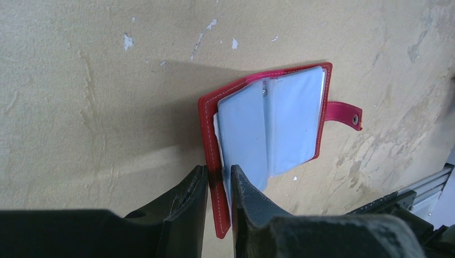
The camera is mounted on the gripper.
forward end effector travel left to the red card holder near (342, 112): 0.09 m
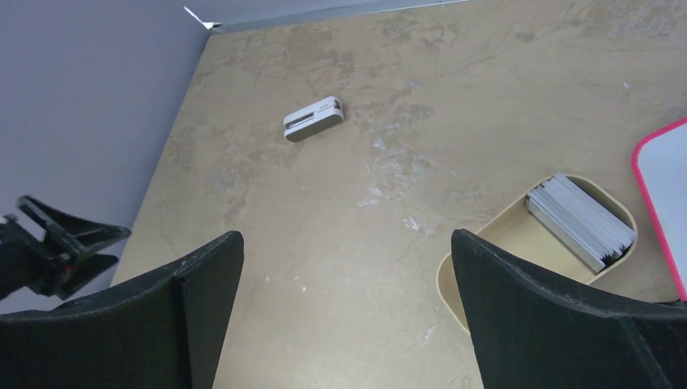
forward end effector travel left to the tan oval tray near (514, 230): 0.14 m
